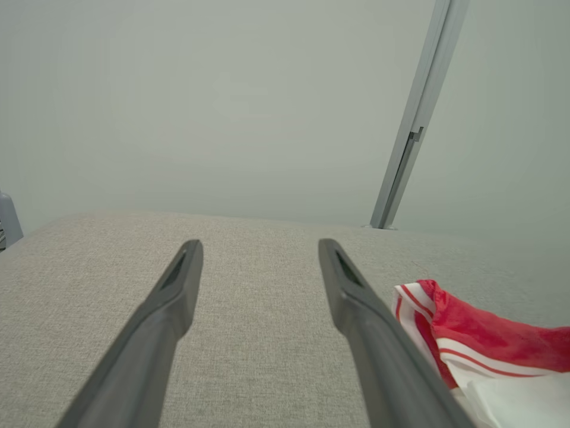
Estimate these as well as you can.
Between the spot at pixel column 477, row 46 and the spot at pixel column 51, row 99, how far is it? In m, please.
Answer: 0.954
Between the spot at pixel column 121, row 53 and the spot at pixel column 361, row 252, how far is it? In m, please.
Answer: 0.627
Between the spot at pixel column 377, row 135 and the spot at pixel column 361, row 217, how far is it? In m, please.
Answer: 0.222
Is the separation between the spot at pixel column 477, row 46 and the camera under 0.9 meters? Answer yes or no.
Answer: yes
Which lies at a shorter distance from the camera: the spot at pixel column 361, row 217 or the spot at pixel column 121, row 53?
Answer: spot at pixel column 121, row 53
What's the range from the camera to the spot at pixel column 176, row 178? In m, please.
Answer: 0.725
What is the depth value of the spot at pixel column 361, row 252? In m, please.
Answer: 0.395
